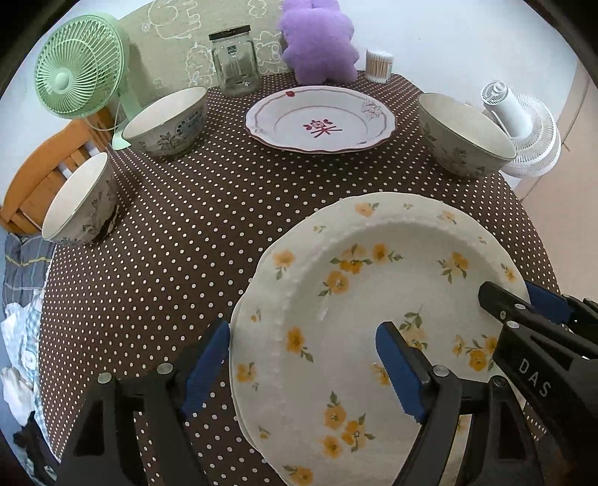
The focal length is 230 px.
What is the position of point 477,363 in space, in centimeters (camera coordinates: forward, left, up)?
(10.9, -12.0, -7.0)

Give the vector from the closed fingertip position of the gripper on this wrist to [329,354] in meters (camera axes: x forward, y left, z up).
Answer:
(-0.005, -0.017, -0.021)

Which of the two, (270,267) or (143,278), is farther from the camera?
(143,278)

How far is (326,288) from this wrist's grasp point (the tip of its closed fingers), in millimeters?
24

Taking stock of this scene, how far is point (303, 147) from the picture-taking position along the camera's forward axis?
0.622 feet

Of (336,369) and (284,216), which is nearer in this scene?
(336,369)

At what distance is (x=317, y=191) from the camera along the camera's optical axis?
0.204m

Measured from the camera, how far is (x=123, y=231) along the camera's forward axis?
20.3 cm

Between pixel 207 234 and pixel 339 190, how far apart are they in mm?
126

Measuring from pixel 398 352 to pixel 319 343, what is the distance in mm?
55

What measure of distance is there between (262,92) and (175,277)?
353 mm

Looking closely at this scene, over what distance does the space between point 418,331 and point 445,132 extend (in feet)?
0.563

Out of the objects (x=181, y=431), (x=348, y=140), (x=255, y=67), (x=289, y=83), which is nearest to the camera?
(x=181, y=431)

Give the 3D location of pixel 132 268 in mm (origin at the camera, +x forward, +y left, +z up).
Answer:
(180, 164, -9)

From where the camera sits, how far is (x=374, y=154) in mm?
227

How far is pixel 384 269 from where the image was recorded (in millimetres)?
146

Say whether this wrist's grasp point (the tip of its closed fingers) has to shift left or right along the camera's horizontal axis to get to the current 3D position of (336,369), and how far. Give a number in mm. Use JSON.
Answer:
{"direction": "right", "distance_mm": 21}

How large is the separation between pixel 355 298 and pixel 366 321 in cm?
1.6

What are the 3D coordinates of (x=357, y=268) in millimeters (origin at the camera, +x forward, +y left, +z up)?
(143, -36, -5)

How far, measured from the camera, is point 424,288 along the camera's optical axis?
14.0 cm

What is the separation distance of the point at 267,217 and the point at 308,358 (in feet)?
0.402

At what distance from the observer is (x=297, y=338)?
0.119m

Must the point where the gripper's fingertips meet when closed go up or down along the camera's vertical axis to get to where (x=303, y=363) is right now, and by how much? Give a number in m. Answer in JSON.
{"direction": "down", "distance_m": 0.021}

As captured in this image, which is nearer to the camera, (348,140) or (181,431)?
(181,431)

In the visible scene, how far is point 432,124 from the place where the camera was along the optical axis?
163 millimetres

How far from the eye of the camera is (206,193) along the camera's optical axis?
0.214 m

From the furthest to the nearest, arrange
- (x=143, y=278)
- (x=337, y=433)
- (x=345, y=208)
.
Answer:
(x=143, y=278) → (x=345, y=208) → (x=337, y=433)
